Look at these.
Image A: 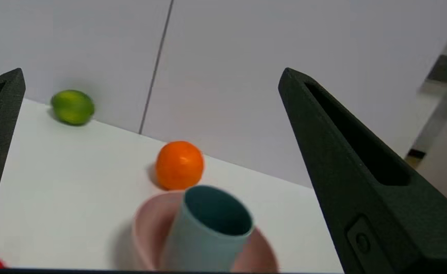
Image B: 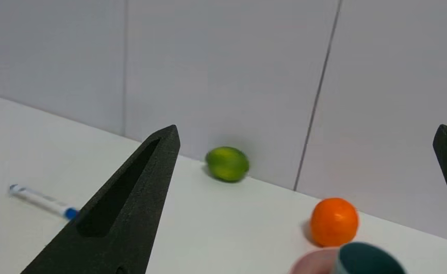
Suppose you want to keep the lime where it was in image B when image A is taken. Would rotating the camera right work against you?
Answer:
Yes.
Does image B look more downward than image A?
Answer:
No.
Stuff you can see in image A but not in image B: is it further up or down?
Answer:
Down.
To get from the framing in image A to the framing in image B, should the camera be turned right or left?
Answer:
Left.
